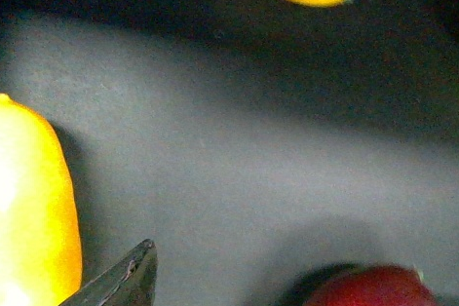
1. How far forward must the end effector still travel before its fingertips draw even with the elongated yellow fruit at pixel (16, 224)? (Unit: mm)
Approximately 38 millimeters.
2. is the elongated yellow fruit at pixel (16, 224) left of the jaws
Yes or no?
Yes.
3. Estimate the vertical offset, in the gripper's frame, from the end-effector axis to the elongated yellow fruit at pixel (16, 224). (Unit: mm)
20 millimeters down.
